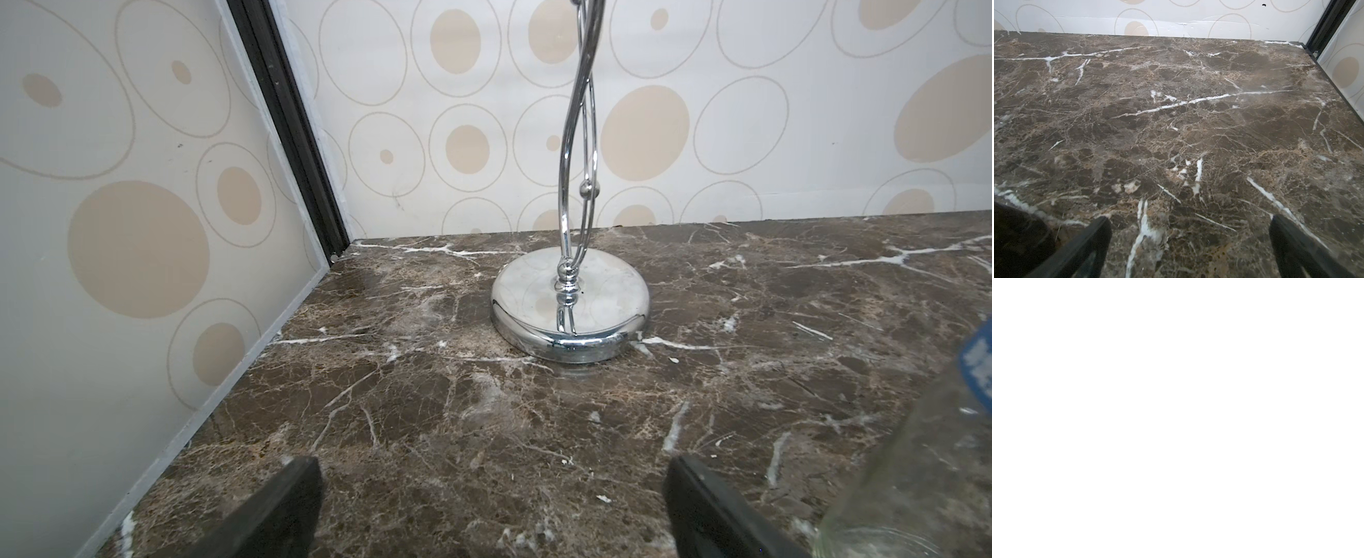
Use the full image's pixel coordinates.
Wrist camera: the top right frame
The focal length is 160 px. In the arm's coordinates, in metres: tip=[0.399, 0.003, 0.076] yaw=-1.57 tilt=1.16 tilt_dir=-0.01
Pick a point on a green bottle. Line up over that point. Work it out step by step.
Green bottle: pixel (994, 238)
Where the gripper would land: (1189, 242)
Offset right in the picture ~ -0.167 m
Offset up in the picture ~ 0.000 m
Picture right, in the arm's axes = (cos(yaw), sin(yaw)) = (cos(-1.57), sin(-1.57)) = (0.001, -1.000)
Picture up, in the arm's axes = (-sin(yaw), cos(yaw)) = (1.000, 0.001)
Move = offset right * picture right + offset up * picture up = -0.167 * (0.001, -1.000) + 0.000 * (1.000, 0.001) = (0.000, 0.167) m
Target = tip + move = (0.399, 0.003) + (0.000, 0.167) = (0.399, 0.170) m
Distance to move = sqrt(0.000**2 + 0.167**2) = 0.167 m
Already lined up (within 0.02 m)? 0.167 >= 0.02, so no
